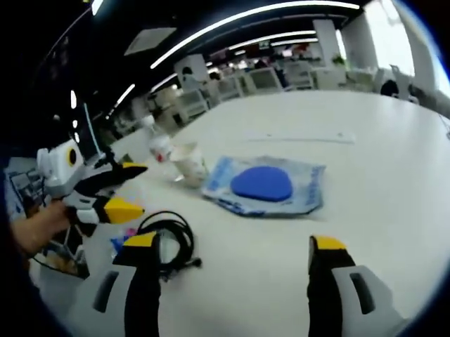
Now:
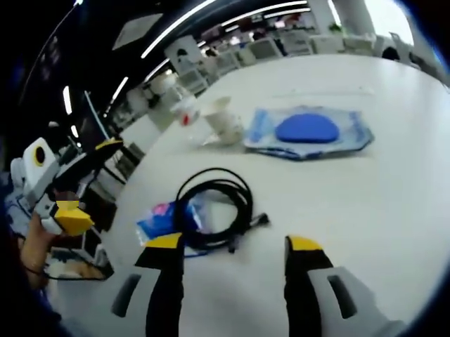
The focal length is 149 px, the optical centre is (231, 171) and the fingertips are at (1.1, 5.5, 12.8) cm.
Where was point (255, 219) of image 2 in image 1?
[191, 260]
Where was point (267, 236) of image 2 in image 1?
[198, 275]
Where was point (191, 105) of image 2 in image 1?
[165, 145]
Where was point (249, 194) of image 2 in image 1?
[192, 239]
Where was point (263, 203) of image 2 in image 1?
[202, 248]
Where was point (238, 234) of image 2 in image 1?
[174, 269]
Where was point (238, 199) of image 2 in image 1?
[183, 240]
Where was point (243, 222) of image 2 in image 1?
[182, 260]
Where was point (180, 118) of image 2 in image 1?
[155, 155]
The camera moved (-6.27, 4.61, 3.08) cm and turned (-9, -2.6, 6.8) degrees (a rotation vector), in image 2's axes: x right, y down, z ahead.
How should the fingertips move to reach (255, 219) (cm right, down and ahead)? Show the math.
In image 1: (191, 260)
Lens distortion: too large to triangulate
Depth ≈ 16.6 cm
Right of the camera ≈ 2.7 cm
Down from the camera ≈ 5.6 cm
From the fingertips = (right, down, depth) - fingertips = (2.7, 5.6, 16.6) - (1.1, 5.5, 12.8) = (1.6, 0.1, 3.8) cm
Between the fingers? no
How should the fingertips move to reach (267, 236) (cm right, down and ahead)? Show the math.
In image 1: (198, 275)
Lens distortion: too large to triangulate
Depth ≈ 15.5 cm
Right of the camera ≈ 4.0 cm
Down from the camera ≈ 7.4 cm
From the fingertips = (right, down, depth) - fingertips = (4.0, 7.4, 15.5) - (1.1, 5.5, 12.8) = (2.9, 1.9, 2.7) cm
Between the fingers? no
